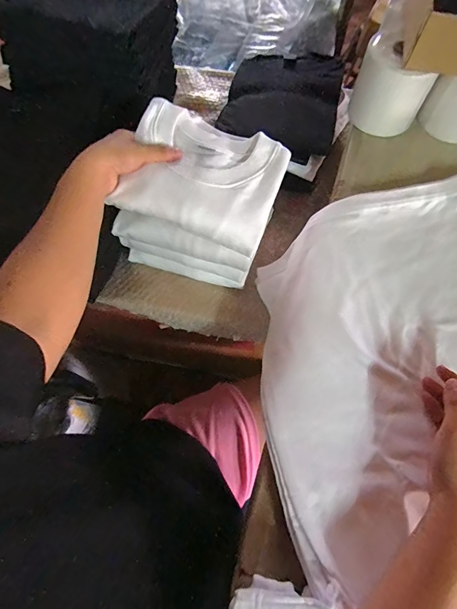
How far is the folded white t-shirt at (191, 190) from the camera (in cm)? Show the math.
Opposite edges: (135, 135), (278, 190)
Actual span ≈ 20.8 cm
Span in the image = sqrt((278 - 135)^2 + (190 - 135)^2) = 153 px
Focal length ≈ 350 px
Depth = focal length * actual span / span in the image = 350 * 20.8 / 153 = 47.6 cm
